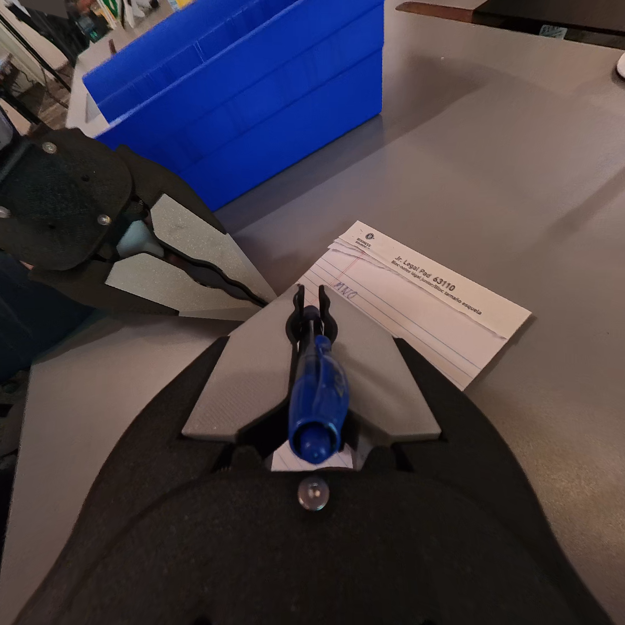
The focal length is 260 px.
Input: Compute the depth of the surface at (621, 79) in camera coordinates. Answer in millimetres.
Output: 191 mm
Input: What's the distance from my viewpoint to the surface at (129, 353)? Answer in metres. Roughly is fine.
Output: 0.23 m
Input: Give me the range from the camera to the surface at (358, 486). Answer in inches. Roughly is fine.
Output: 2 in
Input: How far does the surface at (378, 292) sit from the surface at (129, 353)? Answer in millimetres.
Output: 216 mm
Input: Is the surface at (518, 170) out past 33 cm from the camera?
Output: No
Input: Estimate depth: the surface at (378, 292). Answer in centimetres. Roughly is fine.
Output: 18 cm
